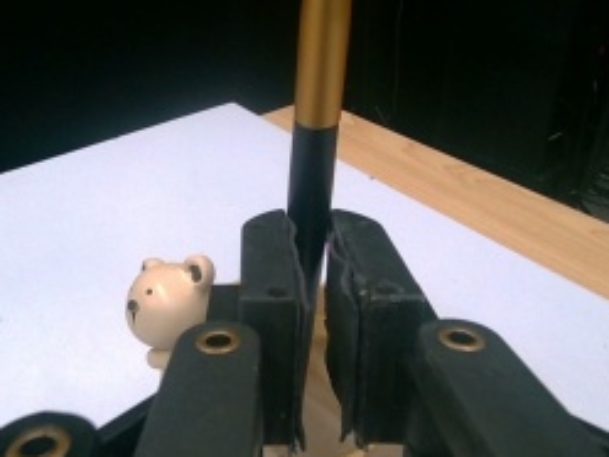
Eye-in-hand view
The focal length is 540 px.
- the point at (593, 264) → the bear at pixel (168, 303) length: 291 mm
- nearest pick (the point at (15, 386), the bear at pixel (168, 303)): The bear at pixel (168, 303)
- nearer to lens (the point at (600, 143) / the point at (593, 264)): The point at (593, 264)
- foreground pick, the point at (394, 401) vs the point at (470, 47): The point at (394, 401)
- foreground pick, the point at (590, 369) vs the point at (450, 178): The point at (590, 369)
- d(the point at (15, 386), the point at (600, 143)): 1493 mm
